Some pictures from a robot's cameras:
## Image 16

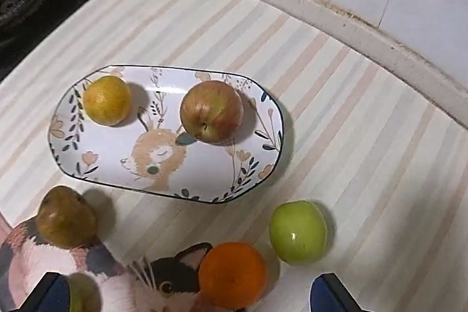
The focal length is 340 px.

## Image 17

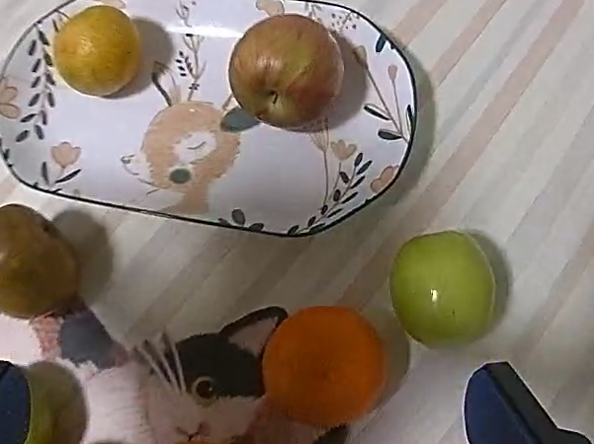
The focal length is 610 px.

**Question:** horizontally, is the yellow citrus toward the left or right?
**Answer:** Left.

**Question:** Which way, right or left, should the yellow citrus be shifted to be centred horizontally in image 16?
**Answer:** Right.

